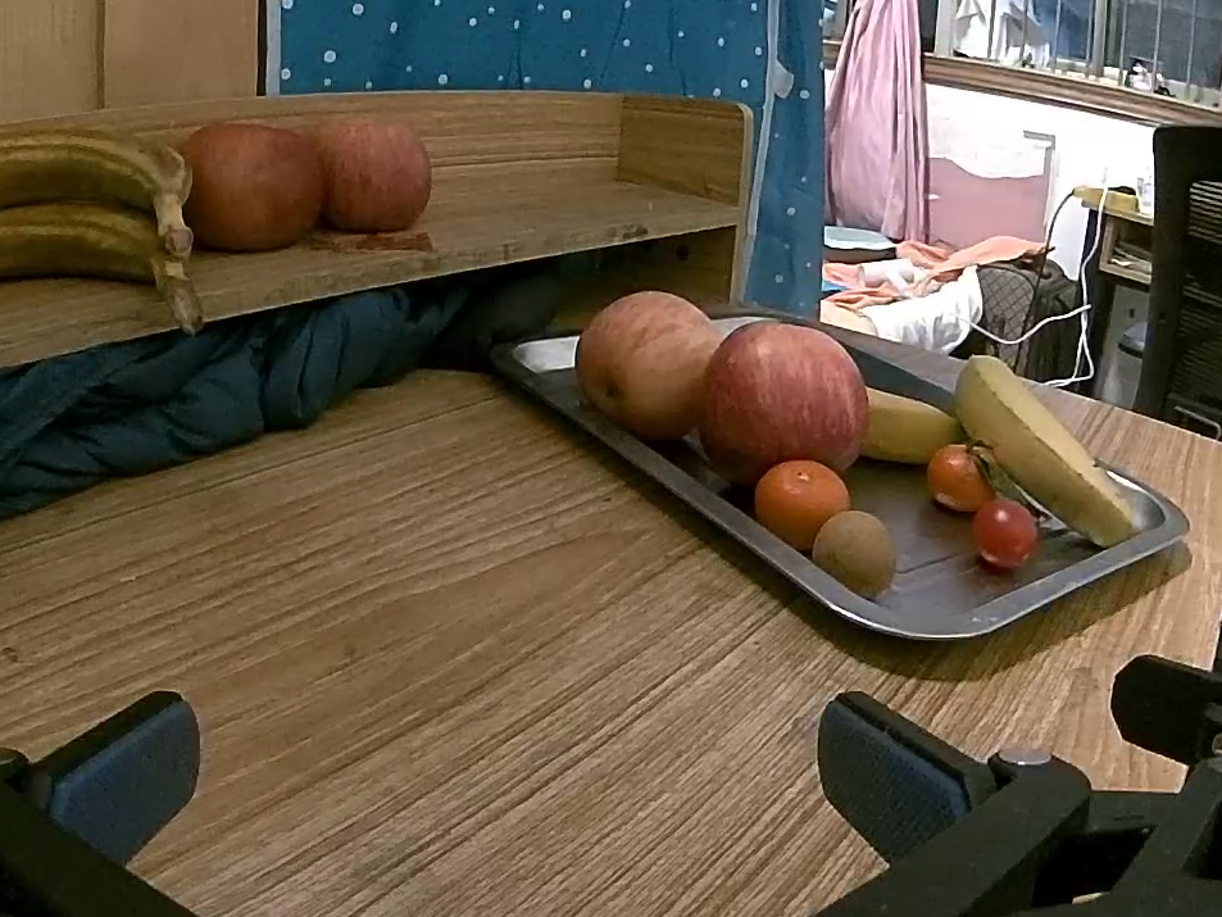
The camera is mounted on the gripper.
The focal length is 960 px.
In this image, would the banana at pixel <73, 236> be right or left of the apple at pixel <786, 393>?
left
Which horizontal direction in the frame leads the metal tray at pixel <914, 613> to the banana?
left
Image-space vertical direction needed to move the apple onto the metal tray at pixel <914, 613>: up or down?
down
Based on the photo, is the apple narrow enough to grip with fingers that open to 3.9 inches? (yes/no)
yes
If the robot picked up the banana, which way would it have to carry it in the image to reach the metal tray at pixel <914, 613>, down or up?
down
